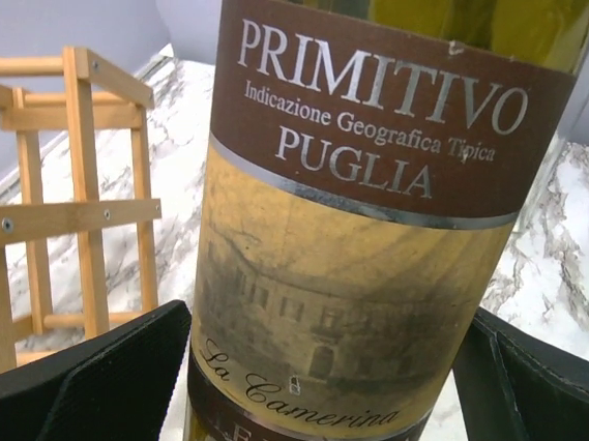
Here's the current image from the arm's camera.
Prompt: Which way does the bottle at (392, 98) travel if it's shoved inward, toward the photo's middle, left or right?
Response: Left.

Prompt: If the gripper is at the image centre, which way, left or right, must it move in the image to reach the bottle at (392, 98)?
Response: Right.

